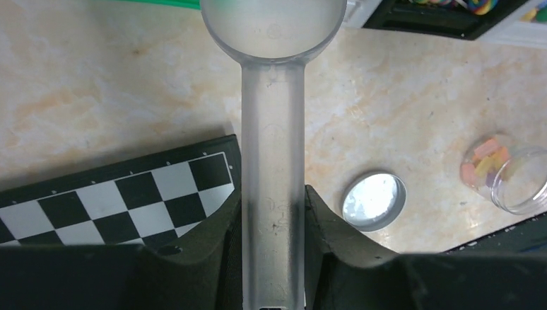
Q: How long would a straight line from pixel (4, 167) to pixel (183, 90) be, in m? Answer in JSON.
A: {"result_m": 0.182}
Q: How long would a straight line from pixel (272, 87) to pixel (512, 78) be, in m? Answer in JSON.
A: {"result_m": 0.376}
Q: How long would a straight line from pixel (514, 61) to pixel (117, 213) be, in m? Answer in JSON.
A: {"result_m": 0.465}
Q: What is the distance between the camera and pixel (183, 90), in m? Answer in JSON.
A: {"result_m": 0.288}
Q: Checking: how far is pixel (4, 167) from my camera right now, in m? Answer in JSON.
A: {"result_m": 0.285}
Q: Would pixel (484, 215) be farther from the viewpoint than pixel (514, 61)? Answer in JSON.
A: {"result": true}
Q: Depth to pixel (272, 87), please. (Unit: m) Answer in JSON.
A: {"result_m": 0.114}
